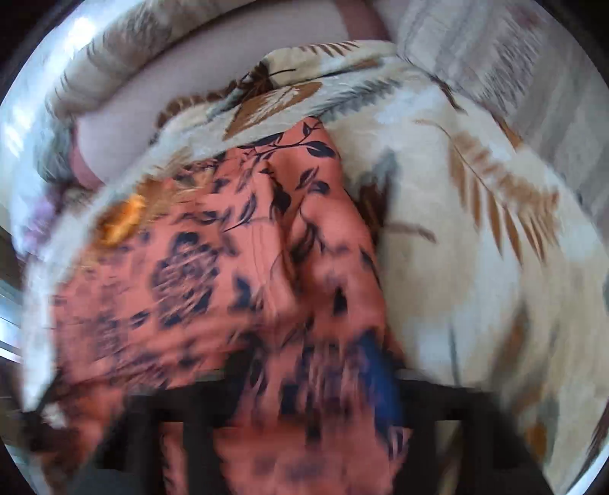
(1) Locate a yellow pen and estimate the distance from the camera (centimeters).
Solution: Not in frame
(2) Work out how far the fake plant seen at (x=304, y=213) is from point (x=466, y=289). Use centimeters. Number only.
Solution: No fake plant visible
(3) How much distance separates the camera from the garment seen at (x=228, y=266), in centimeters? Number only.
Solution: 16.6
